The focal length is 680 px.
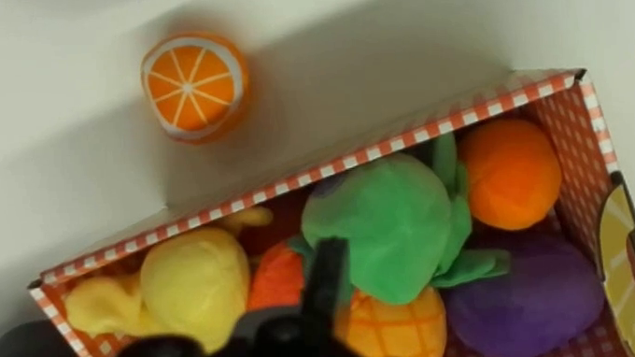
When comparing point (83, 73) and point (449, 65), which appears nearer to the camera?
point (449, 65)

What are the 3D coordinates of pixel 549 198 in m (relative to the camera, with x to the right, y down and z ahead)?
(0.115, 0.010, 0.329)

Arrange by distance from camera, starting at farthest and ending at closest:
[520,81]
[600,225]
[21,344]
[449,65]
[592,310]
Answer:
1. [21,344]
2. [449,65]
3. [592,310]
4. [520,81]
5. [600,225]

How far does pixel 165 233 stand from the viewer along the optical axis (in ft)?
1.009

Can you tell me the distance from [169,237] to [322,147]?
0.372 feet

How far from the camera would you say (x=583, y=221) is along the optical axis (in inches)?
13.28

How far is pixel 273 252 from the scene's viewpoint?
1.044ft

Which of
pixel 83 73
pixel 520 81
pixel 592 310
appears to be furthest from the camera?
pixel 83 73

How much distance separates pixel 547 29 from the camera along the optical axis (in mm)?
348

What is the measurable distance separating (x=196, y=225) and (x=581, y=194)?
18.1 cm

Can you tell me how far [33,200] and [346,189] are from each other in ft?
0.736

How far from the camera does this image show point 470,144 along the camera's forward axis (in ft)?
1.113

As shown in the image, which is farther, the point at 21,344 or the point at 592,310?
the point at 21,344

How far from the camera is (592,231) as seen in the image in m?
0.333

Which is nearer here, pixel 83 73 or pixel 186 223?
pixel 186 223

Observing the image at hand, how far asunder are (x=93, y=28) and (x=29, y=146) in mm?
84

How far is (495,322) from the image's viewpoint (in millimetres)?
344

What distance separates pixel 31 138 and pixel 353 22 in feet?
0.643

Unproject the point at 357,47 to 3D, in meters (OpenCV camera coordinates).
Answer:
(0.022, -0.070, 0.364)

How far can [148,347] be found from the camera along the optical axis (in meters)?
0.111

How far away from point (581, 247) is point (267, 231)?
0.170m

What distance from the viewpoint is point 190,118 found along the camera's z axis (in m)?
0.345

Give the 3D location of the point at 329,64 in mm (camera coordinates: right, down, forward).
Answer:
(7, -62, 370)
